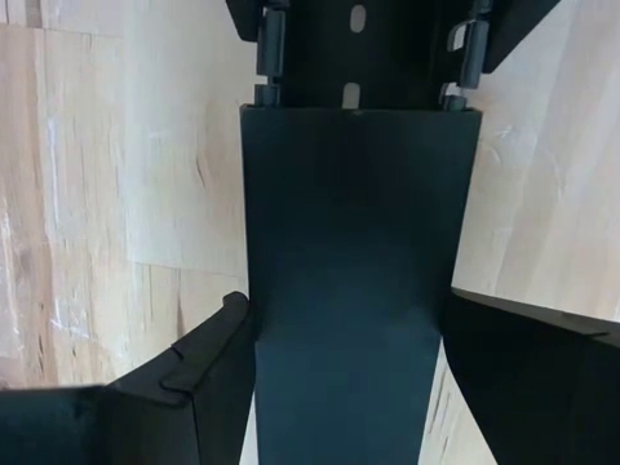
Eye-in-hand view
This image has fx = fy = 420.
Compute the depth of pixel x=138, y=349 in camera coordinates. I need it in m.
0.165 m
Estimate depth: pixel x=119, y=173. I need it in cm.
14.5 cm
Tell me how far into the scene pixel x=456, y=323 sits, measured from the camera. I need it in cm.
9.5 cm
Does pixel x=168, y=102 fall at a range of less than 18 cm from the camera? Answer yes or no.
Yes
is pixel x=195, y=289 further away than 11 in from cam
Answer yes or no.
No
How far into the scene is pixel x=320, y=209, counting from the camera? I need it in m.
0.092 m
